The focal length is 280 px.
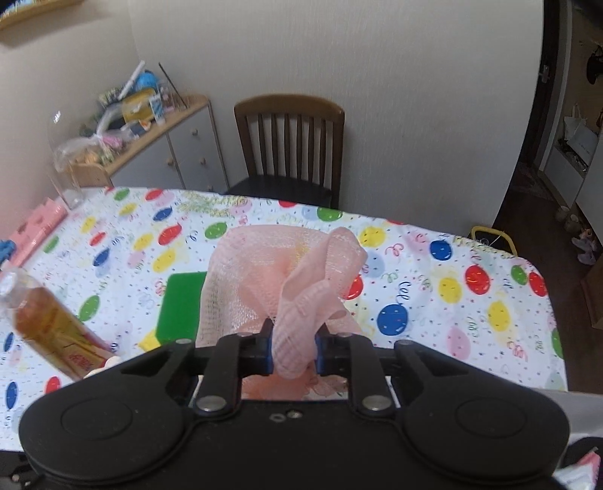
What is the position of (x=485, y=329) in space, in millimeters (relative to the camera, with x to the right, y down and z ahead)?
(244, 93, 293)

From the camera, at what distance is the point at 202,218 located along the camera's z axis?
475 millimetres

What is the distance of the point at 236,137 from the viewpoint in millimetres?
1126

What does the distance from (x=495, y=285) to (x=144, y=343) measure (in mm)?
487

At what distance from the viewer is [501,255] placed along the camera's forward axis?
369 mm

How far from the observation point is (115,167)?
0.65 m

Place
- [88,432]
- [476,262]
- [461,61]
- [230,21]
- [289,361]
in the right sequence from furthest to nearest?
[230,21]
[461,61]
[476,262]
[289,361]
[88,432]

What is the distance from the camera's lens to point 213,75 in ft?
3.02

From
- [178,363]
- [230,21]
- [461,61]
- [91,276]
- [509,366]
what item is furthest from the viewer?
[230,21]

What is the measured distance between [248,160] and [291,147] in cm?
20.2

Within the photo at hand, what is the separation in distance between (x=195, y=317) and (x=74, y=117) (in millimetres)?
939

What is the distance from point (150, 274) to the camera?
0.40 metres

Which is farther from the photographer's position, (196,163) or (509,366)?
(196,163)

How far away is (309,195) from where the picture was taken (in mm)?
1067

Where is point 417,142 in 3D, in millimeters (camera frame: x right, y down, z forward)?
(461, -435, 933)

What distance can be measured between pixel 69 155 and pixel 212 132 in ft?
2.15

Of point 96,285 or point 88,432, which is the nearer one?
point 88,432

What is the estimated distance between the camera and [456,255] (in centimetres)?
37.8

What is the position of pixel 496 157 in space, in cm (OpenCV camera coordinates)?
(78.8, -39.4, 84.8)

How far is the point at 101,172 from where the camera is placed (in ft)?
1.99

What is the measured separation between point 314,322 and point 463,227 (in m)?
1.29

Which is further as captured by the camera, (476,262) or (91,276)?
(91,276)

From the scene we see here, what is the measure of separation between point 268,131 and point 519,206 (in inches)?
74.49
